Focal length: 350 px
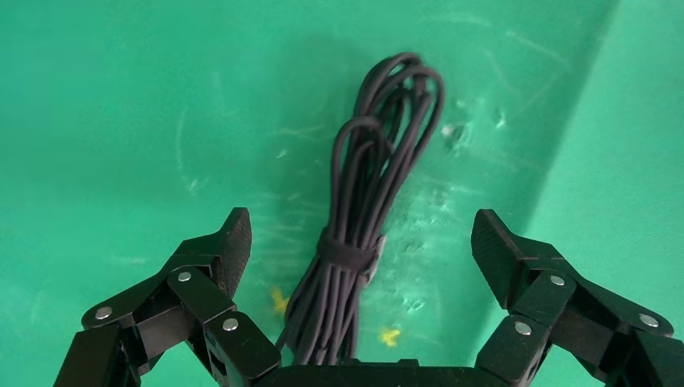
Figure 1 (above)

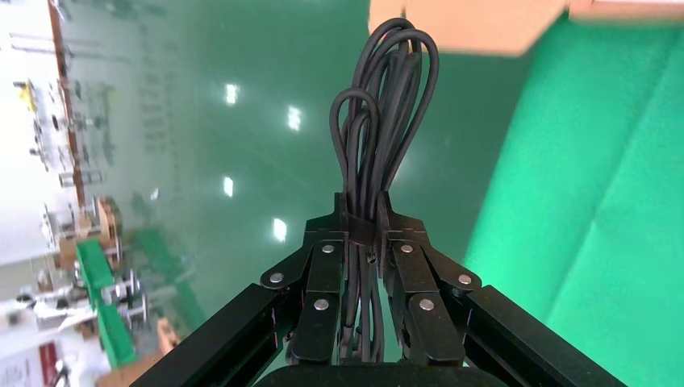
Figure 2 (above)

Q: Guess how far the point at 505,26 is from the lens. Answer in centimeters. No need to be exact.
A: 35 centimeters.
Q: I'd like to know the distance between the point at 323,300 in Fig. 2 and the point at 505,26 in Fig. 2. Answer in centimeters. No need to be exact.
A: 36 centimeters.
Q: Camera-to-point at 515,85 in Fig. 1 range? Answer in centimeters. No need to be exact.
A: 13 centimeters.
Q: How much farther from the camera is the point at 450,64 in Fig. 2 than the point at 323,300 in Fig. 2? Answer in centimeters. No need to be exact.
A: 30 centimeters.
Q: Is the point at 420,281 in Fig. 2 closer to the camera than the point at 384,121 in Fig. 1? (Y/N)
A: Y.
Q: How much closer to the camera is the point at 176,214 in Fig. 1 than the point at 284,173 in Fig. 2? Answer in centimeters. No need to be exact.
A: 53 centimeters.
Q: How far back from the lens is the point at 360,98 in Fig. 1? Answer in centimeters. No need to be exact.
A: 12 centimeters.
